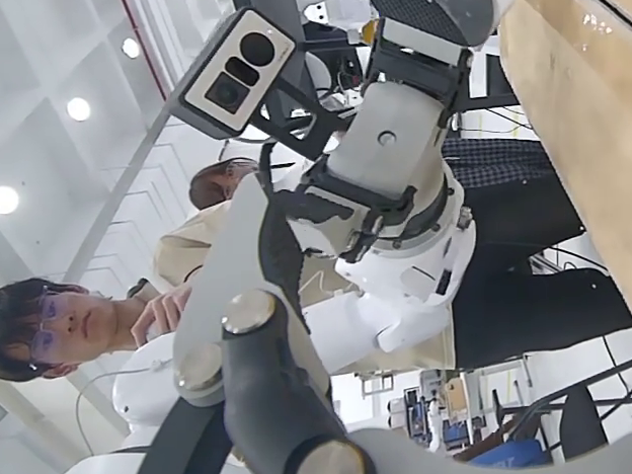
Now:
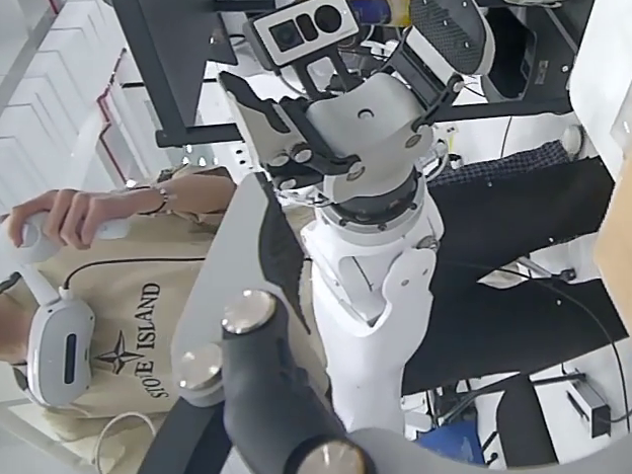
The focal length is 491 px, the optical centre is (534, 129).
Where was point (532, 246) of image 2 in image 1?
[563, 235]
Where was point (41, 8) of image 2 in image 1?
[157, 108]
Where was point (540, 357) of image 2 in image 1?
[577, 333]
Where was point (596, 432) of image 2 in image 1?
out of view
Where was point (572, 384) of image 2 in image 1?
out of view
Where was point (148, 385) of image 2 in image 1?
hidden
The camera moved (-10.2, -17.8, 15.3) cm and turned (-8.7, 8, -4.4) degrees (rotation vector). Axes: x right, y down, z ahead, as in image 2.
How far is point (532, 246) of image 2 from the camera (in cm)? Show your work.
In image 1: (563, 235)
Lens distortion: small
With the camera's turn undone = (563, 235) rotated by (8.7, -8, 4.4) degrees = (489, 158)
Parallax in y = 158 - 246 = -88 px
Pixels from centre = 158 - 129 = 29 px
Depth = (focal length × move down - pixels from centre × move ahead) / parallax = (491 × (-17.8) - 29 × 15.3) / (-88) = (-8739.8 - 443.7) / (-88) = -9183.5 / (-88) = 104.4 cm
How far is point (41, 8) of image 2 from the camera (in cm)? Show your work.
In image 1: (157, 108)
Lens distortion: too large to triangulate
Estimated depth ≈ 416.8 cm
